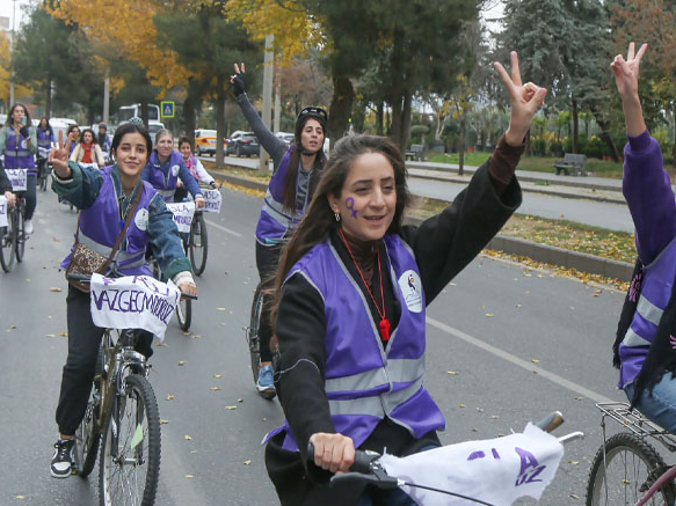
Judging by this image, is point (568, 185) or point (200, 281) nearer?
point (200, 281)

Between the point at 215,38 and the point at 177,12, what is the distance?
2.32m

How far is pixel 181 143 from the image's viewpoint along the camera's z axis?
14.4 metres

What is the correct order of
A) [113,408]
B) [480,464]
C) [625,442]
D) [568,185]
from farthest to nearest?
[568,185] → [113,408] → [625,442] → [480,464]

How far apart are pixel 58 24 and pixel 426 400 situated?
76071 mm

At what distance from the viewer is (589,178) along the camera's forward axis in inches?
1602

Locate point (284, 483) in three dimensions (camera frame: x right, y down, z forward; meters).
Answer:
(-0.14, 0.60, 2.70)

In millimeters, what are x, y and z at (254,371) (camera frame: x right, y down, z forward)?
(-600, 852, 7496)

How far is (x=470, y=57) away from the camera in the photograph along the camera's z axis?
25.9 m

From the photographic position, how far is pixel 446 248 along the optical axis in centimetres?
292

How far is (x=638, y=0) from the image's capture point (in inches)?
1452

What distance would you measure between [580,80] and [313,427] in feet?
170

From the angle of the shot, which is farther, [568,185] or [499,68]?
[568,185]

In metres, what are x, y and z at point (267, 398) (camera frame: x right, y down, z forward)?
(-0.48, 0.99, 7.07)

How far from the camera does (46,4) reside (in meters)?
74.5

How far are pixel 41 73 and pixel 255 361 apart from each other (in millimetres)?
72626

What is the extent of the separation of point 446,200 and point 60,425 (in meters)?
20.1

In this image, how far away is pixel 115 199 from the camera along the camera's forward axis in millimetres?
5251

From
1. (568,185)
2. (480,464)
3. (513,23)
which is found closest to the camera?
(480,464)

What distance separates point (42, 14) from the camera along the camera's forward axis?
79.7m

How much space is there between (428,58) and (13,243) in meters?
14.1

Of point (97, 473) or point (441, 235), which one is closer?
point (441, 235)

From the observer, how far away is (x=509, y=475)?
2.28m
